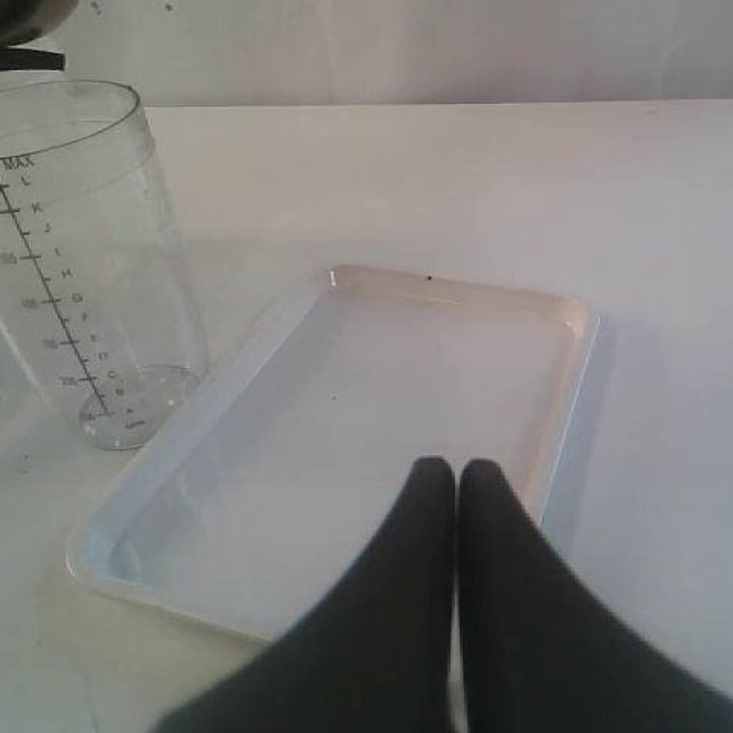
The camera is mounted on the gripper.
Which side should the measuring cup at (x=81, y=258) be moved toward, right or left in this photo, to come in line with the gripper?
Right
To place the measuring cup at (x=81, y=258) at the tray at (x=371, y=382), would a person move it down or up in the picture?
Down
Which way along the image's horizontal axis does the tray at (x=371, y=382) need to go to meet the measuring cup at (x=81, y=258)? Reply with left or right.
Left
